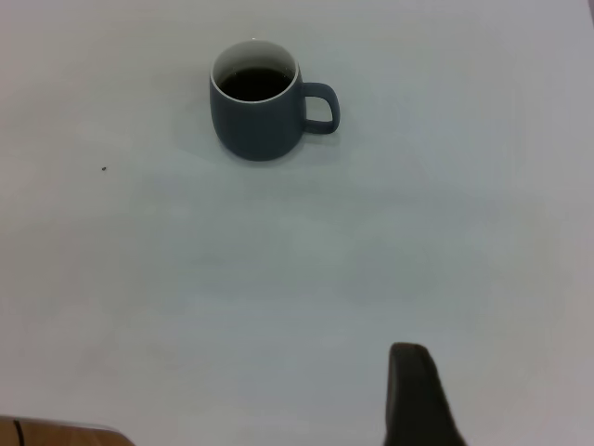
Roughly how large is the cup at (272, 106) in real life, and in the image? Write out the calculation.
Real size ≈ 11.8 cm
Endpoints: (242, 42), (292, 148)
Size in pixels = √((292 - 242)² + (148 - 42)²) = 117 px
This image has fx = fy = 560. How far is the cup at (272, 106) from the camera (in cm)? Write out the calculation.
Depth = focal length × real size / size in pixels = 560 × 11.8 / 117 = 56.5 cm
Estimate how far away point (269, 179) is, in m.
0.57
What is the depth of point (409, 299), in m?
0.50
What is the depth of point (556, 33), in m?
0.67
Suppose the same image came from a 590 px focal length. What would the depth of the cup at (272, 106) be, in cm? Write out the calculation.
Depth = focal length × real size / size in pixels = 590 × 11.8 / 117 = 59.5 cm
